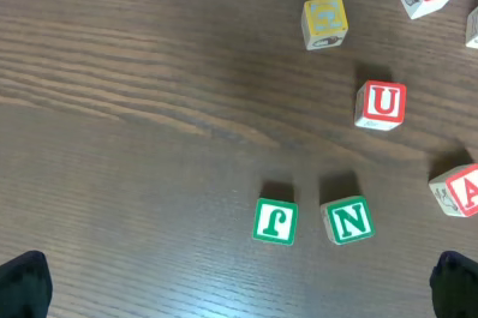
Query: Does the yellow-faced cube @ 323,17 need to be pushed right or left to be horizontally centred in the photo?
A. right
B. left
Result: B.
Query: State which side of the image the green-edged cube @ 275,213 should be moved toward to align with the gripper.
A. right
B. left
Result: B.
Query: Within the camera frame, is the green-edged cube @ 275,213 situated up or down from the yellow-faced cube @ 323,17?
A. down
B. up
Result: A.
